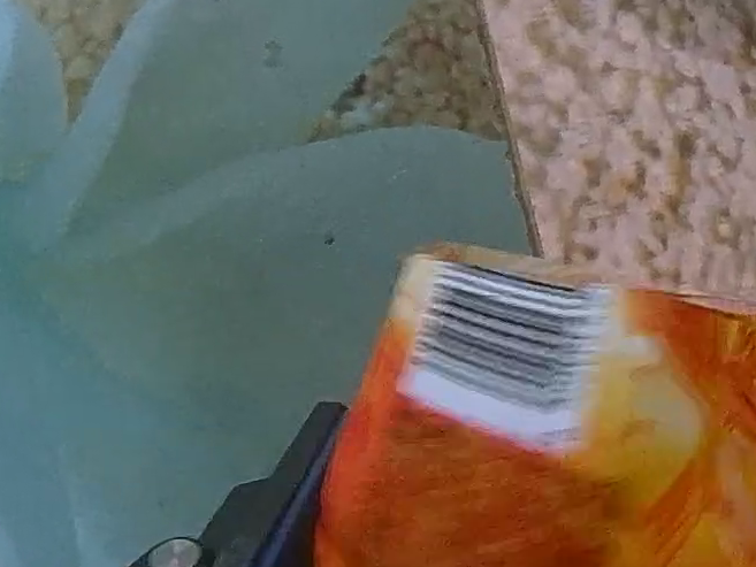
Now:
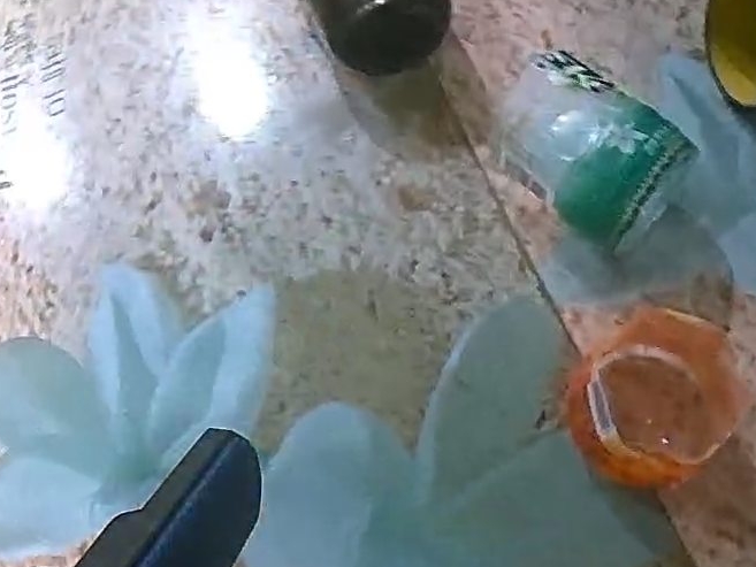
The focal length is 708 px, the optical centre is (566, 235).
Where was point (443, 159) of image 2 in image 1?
out of view
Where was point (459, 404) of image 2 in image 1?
[193, 25]
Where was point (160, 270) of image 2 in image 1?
out of view
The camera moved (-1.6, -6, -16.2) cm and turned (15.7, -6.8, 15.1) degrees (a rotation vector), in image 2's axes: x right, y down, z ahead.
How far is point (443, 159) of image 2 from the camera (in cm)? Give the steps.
In image 1: out of view, so can't triangulate
Depth by eye ≈ 34.4 cm
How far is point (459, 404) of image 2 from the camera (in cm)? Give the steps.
In image 1: (193, 25)
Lens distortion: too large to triangulate
Depth by eye ≈ 29.4 cm
